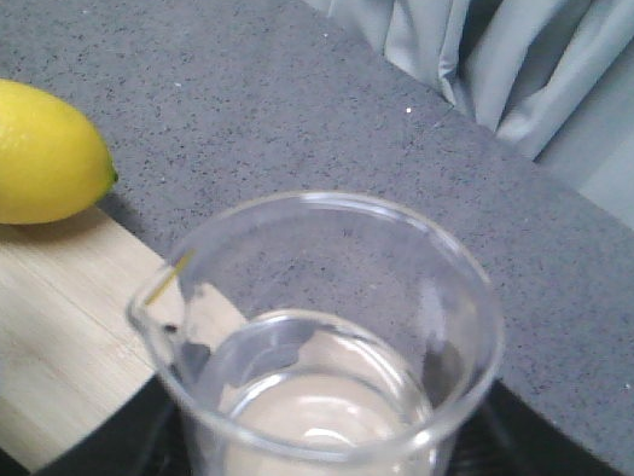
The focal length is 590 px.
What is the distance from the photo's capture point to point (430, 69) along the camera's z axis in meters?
0.523

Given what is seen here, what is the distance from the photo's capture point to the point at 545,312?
40.5 cm

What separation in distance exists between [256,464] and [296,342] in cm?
4.8

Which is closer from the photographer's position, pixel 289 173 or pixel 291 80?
pixel 289 173

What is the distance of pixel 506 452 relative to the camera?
0.250 feet

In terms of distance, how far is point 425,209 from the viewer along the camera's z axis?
1.420 feet

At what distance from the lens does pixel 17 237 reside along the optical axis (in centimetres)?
28.8

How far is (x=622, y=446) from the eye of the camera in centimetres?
35.5

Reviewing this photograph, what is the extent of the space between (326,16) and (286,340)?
0.483 m

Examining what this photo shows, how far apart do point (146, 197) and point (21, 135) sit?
0.109 m

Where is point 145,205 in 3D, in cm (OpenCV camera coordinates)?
(-10.1, -1.9, 34.9)

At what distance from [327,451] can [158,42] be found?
43.2 centimetres

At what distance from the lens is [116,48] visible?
1.409 ft

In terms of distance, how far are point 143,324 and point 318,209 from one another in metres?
0.038

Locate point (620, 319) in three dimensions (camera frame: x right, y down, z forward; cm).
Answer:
(21.7, 5.8, 42.5)

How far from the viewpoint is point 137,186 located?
1.170 ft

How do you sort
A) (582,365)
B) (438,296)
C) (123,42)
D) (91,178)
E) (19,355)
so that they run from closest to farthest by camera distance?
1. (438,296)
2. (19,355)
3. (91,178)
4. (582,365)
5. (123,42)

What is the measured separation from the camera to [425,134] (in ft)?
1.606

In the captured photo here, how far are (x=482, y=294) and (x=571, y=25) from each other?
43.0cm

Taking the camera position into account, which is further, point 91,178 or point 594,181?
point 594,181

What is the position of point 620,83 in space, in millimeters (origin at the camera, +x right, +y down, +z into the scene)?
(243, -123, 472)

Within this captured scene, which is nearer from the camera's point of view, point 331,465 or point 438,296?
point 331,465

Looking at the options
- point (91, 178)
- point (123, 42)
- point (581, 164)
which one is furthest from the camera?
point (581, 164)
